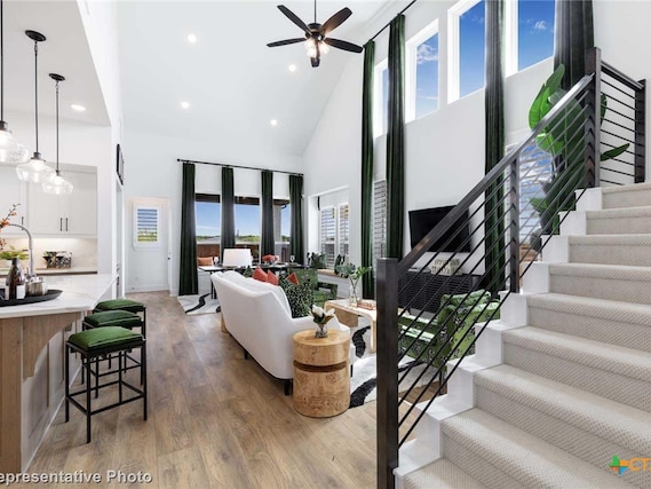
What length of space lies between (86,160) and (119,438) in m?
3.40

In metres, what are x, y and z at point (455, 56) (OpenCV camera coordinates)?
(1.97, -2.82, 5.12)

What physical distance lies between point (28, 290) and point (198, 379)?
62.3 inches

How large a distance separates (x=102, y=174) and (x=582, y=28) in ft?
18.6

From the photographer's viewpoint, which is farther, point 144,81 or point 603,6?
point 144,81

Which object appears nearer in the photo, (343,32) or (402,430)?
(402,430)

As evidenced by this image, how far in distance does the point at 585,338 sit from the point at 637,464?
27.6 inches

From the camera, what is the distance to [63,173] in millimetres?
4925

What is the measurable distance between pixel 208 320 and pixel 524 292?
4.91 metres

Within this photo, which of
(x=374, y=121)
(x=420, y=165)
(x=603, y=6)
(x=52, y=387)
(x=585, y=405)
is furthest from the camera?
(x=374, y=121)

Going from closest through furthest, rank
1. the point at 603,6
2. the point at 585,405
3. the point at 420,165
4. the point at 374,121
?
the point at 585,405 < the point at 603,6 < the point at 420,165 < the point at 374,121

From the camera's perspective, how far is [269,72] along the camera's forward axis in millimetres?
7307

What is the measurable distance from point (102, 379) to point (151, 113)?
20.3 ft

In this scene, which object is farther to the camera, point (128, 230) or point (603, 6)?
point (128, 230)

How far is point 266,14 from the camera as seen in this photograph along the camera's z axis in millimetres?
6160

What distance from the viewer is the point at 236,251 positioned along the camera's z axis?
5.99m

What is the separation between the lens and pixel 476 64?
4.89 m

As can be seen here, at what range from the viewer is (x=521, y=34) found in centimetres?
431

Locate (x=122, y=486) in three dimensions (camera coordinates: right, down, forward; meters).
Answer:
(-1.09, 1.30, 1.91)

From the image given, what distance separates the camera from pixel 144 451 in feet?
7.23

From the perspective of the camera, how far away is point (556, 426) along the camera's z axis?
4.73 feet

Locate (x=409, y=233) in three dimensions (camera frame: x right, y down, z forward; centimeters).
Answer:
(147, -20, 597)

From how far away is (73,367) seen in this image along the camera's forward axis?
130 inches
